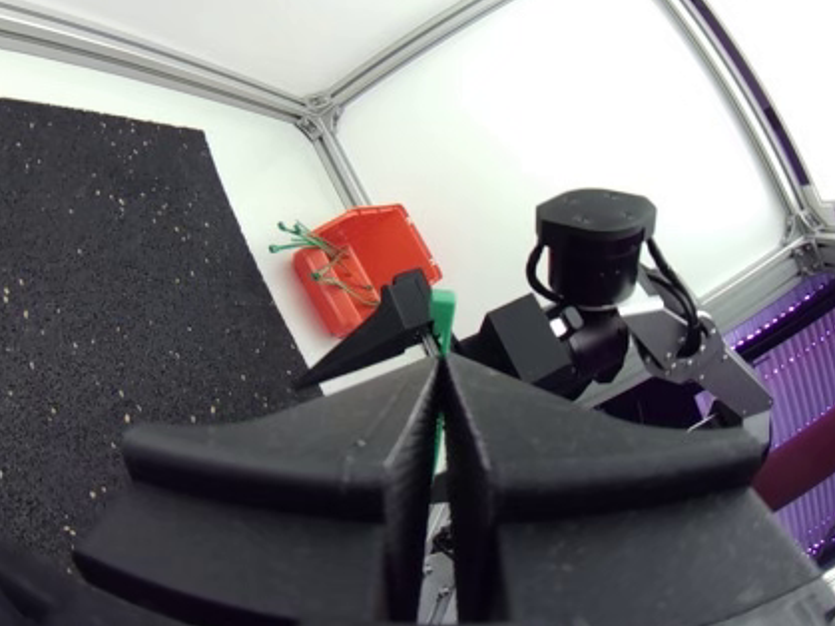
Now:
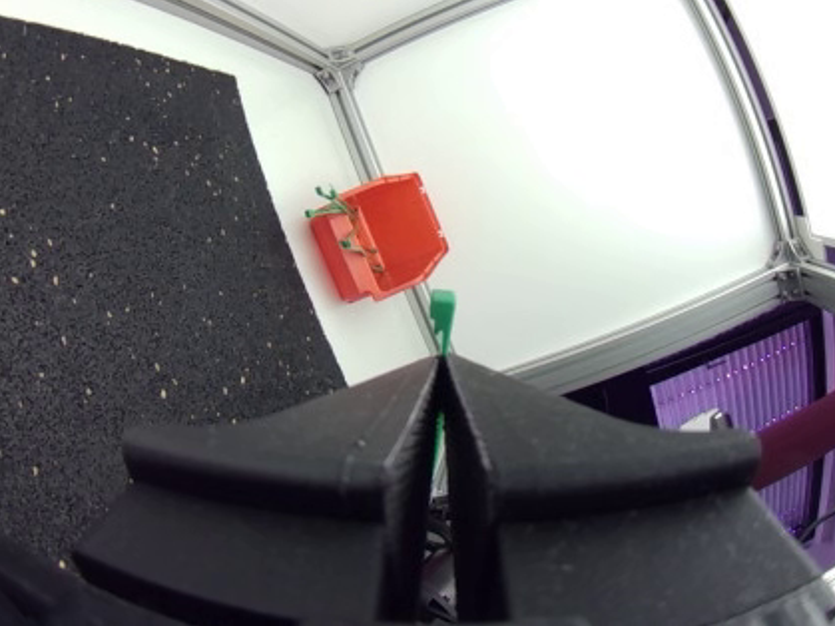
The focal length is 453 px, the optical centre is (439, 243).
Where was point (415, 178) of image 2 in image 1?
[399, 209]
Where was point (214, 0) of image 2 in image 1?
[176, 63]
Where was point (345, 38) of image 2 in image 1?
[321, 85]
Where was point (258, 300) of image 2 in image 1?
[230, 335]
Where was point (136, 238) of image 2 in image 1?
[102, 279]
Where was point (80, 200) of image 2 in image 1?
[49, 246]
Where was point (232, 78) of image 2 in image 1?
[200, 133]
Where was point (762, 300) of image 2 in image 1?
[782, 280]
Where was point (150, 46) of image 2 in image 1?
[115, 110]
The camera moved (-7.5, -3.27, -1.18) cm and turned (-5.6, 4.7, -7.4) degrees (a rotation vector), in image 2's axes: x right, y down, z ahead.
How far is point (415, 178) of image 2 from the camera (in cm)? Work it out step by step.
Same point in image 1: (399, 209)
Lens distortion: small
Corrected for the turn = (399, 209) rotated by (5.6, -4.7, 7.4) degrees = (368, 156)
Parallax in x = 368 - 415 = -47 px
Pixels from centre = 368 - 439 = -71 px
Depth = (focal length * move right - pixels from centre * move ahead) / parallax = (453 * (-7.5) - (-71) * (-1.18)) / (-47) = (-3397.5 - 83.78) / (-47) = -3481.28 / (-47) = 74.1 cm
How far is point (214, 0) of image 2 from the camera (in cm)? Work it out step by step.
Same point in image 1: (176, 63)
Lens distortion: too large to triangulate
Depth by eye: about 45.3 cm
